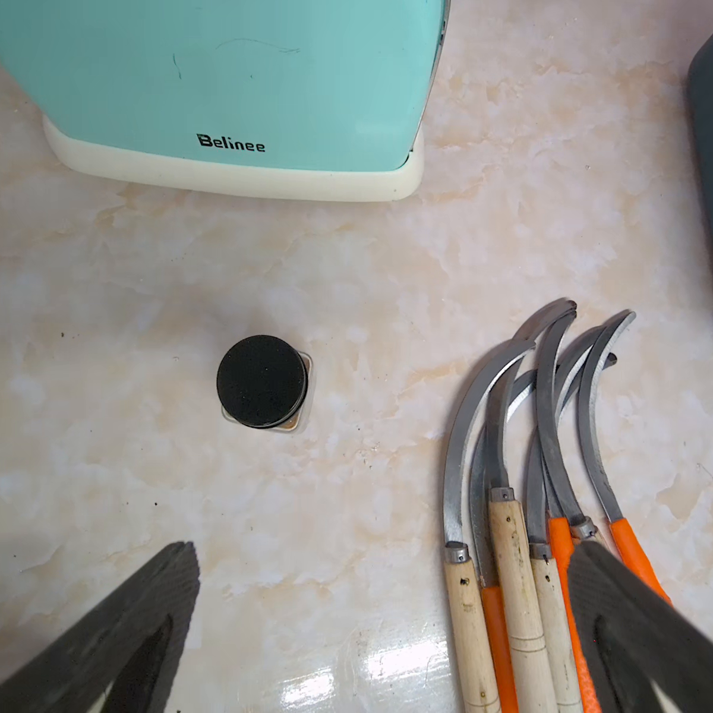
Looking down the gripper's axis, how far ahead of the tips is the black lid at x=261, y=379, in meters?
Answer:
0.101 m
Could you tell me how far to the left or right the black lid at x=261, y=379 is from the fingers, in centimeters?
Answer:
Left by 5.6 cm
